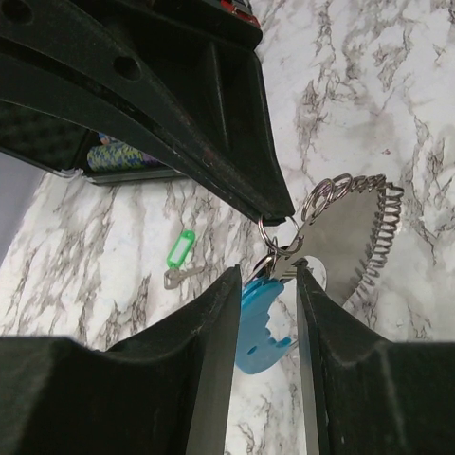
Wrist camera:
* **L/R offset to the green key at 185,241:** 10.9 cm to the left.
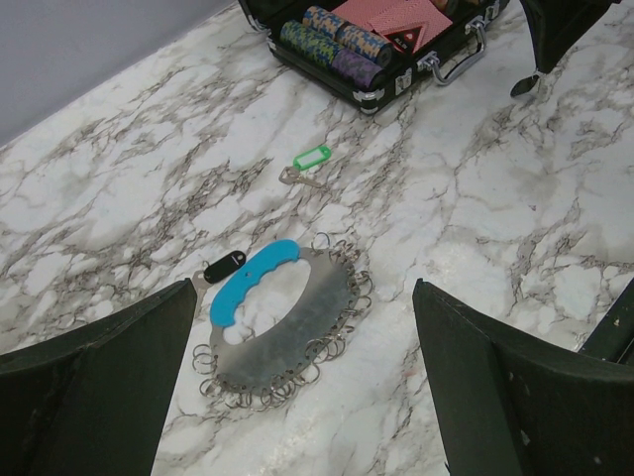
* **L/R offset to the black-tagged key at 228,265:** 9.1 cm to the left.
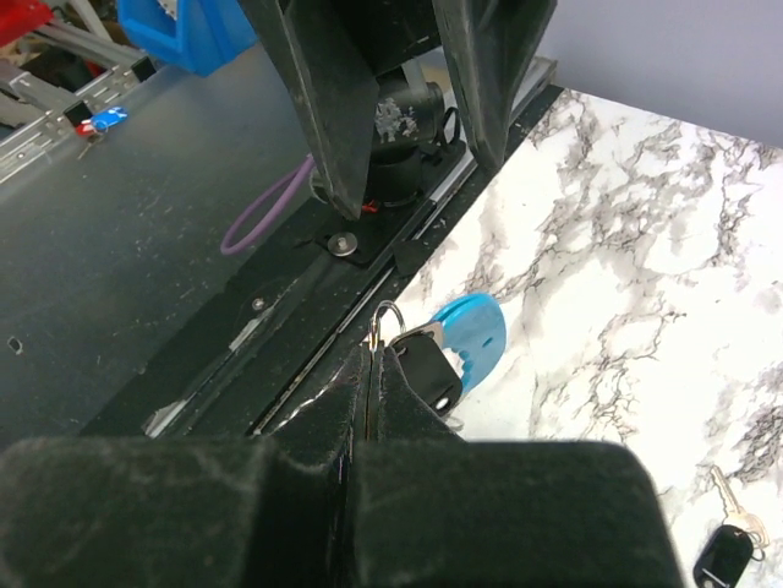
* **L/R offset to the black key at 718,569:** 21.3 cm to the right.
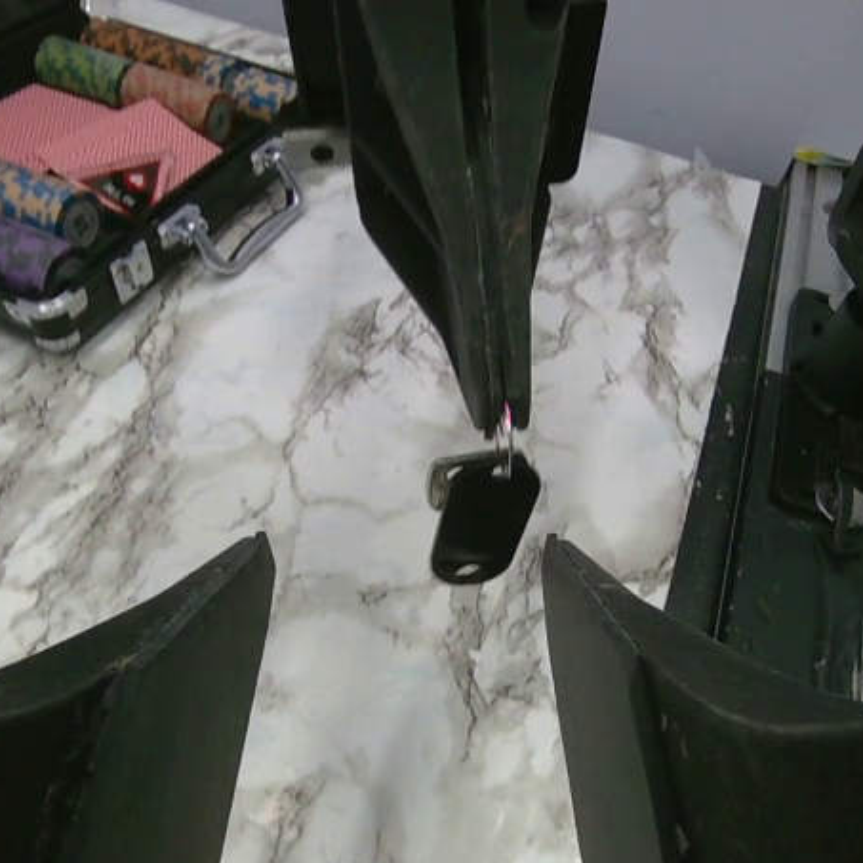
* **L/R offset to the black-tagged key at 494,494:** 2.0 cm to the right.
